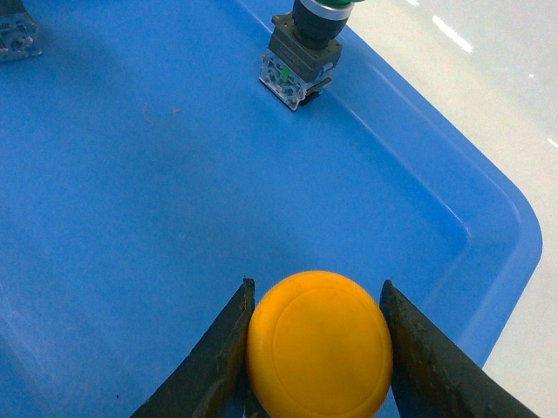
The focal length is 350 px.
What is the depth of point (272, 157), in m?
0.20
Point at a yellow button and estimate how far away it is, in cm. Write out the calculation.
Location: (320, 357)
Edges: (248, 344), (391, 344)
Size in the image = 391 - 248 = 143 px
Actual size ~ 3.5 cm
Distance from the camera = focal length * actual size / size in the image = 350 * 3.5 / 143 = 8.6 cm
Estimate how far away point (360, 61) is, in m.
0.22
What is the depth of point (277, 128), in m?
0.21
